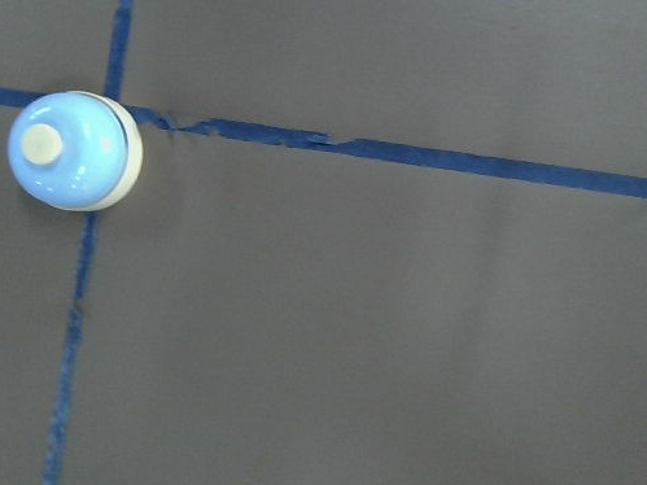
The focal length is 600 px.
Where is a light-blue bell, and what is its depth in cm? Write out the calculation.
Location: (74, 148)
Edge pixels: (75, 92), (75, 209)
Size in pixels = 209 - 92 = 117 px
Physical size: about 6.0 cm
Depth = focal length * physical size / size in pixels = 600 * 6.0 / 117 = 30.8 cm
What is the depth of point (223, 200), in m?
0.327
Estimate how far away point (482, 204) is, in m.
0.313
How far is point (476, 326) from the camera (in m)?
0.311
